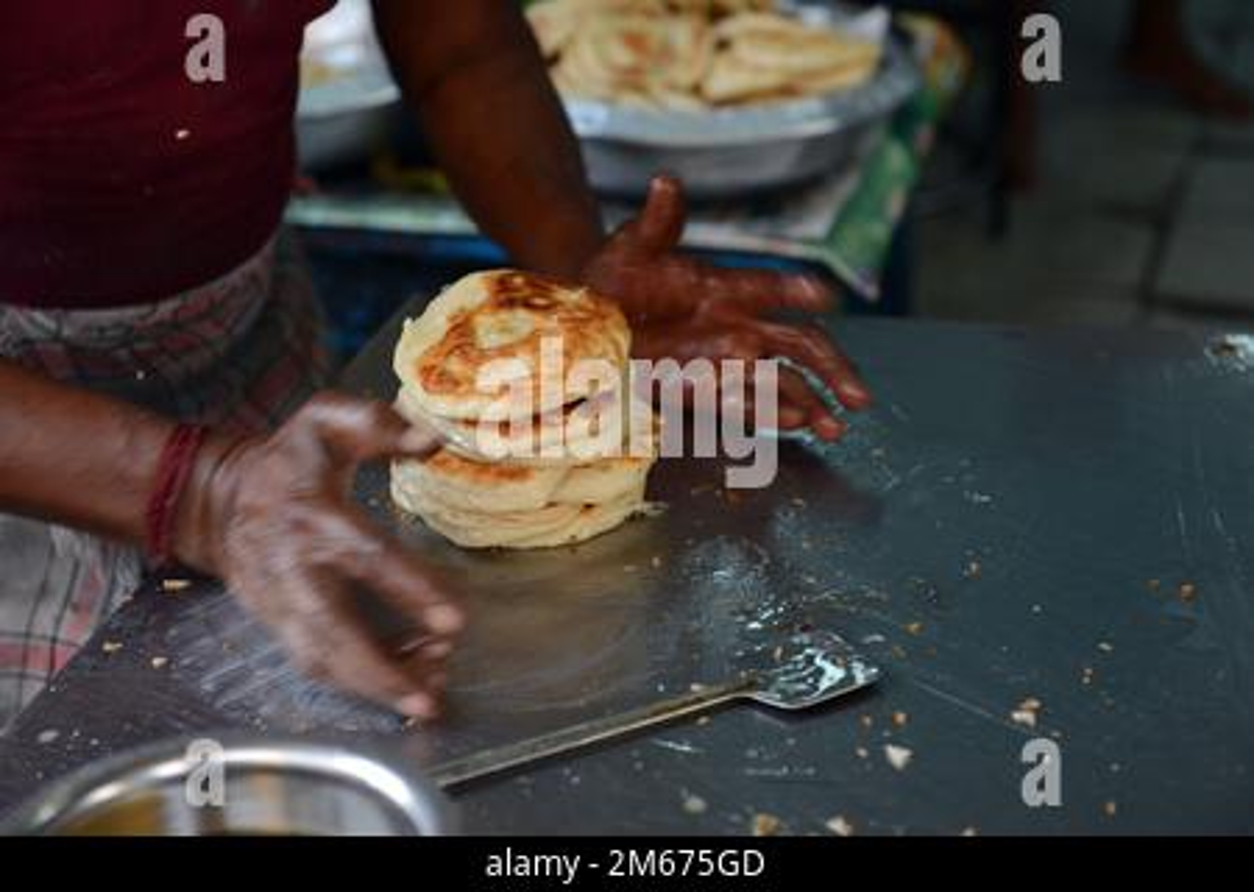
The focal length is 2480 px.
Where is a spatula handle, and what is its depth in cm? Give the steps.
Pixel: (583, 734)
Edges: (436, 779), (753, 684)
Apparent span = sqrt((753 - 436)^2 + (779 - 684)^2) = 331 px
True span ≈ 16.4 cm
Distance = focal length * true span / apparent span = 2480 * 16.4 / 331 = 122.9 cm
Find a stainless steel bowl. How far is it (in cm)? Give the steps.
Pixel: (742, 135)
Edges: (586, 163), (918, 87)
Apparent span = sqrt((918 - 586)^2 + (163 - 87)^2) = 341 px
True span ≈ 29.3 cm
Distance = focal length * true span / apparent span = 2480 * 29.3 / 341 = 213.1 cm
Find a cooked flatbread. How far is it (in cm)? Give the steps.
Pixel: (508, 347)
Edges: (394, 363), (628, 330)
Apparent span = sqrt((628 - 394)^2 + (363 - 330)^2) = 236 px
True span ≈ 13.6 cm
Distance = focal length * true span / apparent span = 2480 * 13.6 / 236 = 142.9 cm
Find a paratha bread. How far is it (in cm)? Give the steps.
Pixel: (514, 483)
Edges: (394, 486), (645, 480)
Apparent span = sqrt((645 - 394)^2 + (486 - 480)^2) = 251 px
True span ≈ 14.2 cm
Distance = focal length * true span / apparent span = 2480 * 14.2 / 251 = 140.3 cm
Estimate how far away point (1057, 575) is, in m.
1.377
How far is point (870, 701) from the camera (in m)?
1.276
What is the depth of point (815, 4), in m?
2.522
